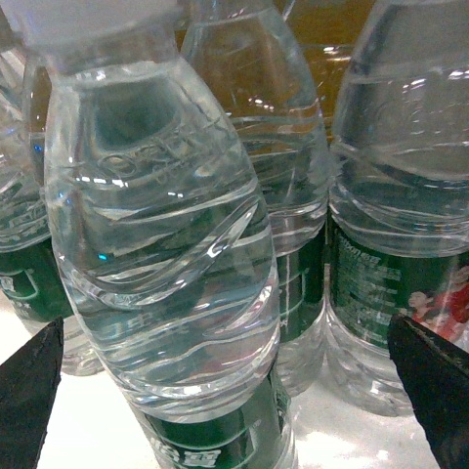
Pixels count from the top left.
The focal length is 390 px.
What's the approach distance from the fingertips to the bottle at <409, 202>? approx. 0.047m
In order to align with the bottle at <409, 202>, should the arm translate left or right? right
